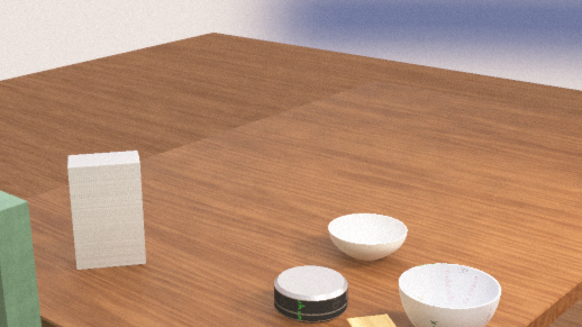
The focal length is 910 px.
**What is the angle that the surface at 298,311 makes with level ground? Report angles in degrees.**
Roughly 90°.

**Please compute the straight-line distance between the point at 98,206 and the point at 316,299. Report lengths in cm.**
Roughly 30.9 centimeters.

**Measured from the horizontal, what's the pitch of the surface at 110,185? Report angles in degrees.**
Roughly 90°.

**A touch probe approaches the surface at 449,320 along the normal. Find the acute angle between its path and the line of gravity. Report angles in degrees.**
Roughly 76°.

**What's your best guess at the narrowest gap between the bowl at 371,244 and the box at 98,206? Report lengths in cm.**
Roughly 23.8 centimeters.

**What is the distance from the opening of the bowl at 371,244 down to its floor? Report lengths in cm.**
Roughly 3.0 centimeters.

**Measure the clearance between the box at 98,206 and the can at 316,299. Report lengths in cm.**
Roughly 19.6 centimeters.

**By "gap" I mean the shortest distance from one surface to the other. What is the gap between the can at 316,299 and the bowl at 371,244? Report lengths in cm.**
Roughly 7.5 centimeters.

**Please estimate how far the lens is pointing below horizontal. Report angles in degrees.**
Roughly 19°.

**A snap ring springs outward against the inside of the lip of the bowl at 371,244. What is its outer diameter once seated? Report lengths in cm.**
Roughly 9.9 centimeters.

